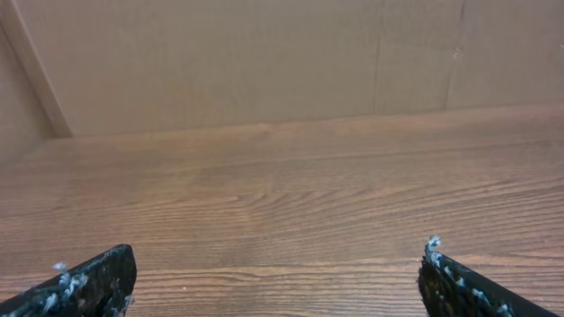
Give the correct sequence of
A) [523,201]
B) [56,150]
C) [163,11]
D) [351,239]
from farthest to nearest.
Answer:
[56,150], [163,11], [523,201], [351,239]

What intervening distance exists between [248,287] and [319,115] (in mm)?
418

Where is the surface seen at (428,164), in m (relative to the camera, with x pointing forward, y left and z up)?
(0.435, -0.219, -0.009)

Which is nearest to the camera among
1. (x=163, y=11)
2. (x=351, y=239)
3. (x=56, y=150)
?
(x=351, y=239)

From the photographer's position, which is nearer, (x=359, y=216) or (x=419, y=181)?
(x=359, y=216)

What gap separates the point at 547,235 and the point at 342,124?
0.356 meters

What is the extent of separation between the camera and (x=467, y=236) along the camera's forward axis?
12.19 inches

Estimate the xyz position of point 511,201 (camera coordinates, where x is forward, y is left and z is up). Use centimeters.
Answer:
(35.0, -27.8, -5.3)

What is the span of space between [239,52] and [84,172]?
357 mm

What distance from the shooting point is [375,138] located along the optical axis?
52.2 cm

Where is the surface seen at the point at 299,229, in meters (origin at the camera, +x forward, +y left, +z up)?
(0.342, -0.020, -0.084)

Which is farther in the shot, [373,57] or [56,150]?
[56,150]

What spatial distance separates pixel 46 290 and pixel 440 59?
2.141 feet

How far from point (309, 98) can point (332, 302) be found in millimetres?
428

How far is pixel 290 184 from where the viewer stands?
1.392 ft

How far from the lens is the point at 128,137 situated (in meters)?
0.630

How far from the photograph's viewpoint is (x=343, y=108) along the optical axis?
0.614 meters

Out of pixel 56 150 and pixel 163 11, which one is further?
pixel 56 150

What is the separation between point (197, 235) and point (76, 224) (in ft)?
0.592

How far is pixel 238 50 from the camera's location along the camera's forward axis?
0.562m

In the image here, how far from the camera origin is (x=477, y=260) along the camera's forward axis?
0.283 m

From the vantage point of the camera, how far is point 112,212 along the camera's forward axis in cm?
40.4

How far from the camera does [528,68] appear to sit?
1.856 feet
